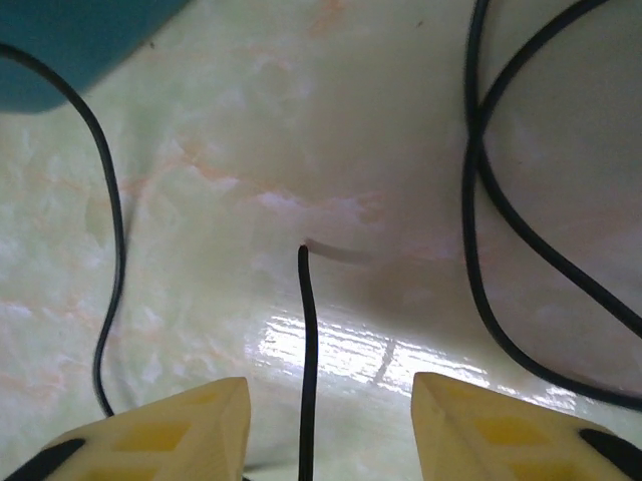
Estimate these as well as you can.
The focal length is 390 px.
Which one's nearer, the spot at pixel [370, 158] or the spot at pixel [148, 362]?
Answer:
spot at pixel [370, 158]
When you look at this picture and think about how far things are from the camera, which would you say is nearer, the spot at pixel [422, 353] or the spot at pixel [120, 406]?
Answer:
spot at pixel [422, 353]
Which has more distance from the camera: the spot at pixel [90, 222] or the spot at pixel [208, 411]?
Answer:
spot at pixel [90, 222]
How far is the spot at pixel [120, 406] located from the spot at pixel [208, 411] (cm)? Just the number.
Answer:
12.5
